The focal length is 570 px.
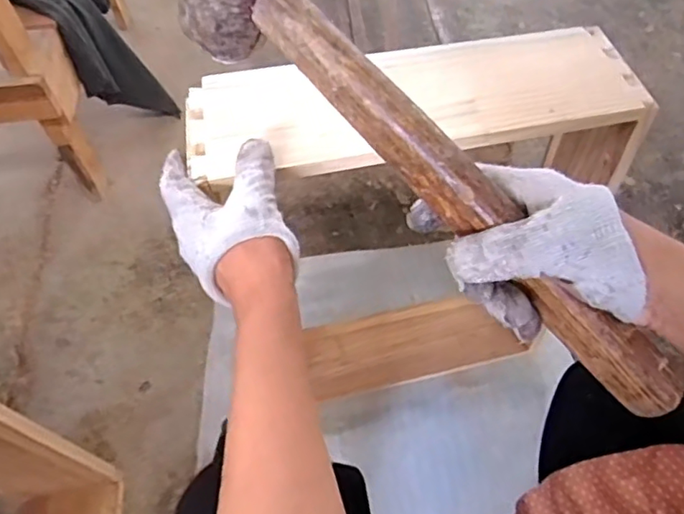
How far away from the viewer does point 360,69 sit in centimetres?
28.3

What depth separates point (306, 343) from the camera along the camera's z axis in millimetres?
951

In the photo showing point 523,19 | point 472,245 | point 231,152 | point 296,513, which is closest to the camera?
point 472,245

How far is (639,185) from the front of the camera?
3.582 ft

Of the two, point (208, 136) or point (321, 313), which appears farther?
point (321, 313)

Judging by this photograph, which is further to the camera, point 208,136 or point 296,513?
point 208,136

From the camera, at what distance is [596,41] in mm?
503

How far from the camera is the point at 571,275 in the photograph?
0.266 metres

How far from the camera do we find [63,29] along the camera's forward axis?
942 millimetres

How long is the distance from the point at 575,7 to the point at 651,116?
110.0 cm

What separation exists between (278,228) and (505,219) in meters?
0.172

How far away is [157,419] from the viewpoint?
90.1 cm

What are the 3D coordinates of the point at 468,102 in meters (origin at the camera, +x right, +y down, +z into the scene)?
(0.110, -0.134, 0.469)

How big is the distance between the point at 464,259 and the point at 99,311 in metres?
0.853

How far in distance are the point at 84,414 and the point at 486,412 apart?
1.970 ft

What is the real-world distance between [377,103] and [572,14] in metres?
1.336

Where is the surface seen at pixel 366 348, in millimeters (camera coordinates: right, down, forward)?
(42, 139, 916)

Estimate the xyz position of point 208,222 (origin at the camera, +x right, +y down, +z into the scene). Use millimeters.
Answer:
(-90, -26, 406)

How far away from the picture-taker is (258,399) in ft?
1.171

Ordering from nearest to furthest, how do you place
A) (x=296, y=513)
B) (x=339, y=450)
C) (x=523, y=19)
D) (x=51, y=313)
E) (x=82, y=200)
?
(x=296, y=513)
(x=339, y=450)
(x=51, y=313)
(x=82, y=200)
(x=523, y=19)

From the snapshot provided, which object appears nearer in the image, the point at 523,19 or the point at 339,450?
the point at 339,450

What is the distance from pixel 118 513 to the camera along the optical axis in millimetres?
852

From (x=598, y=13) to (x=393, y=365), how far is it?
1.081 meters
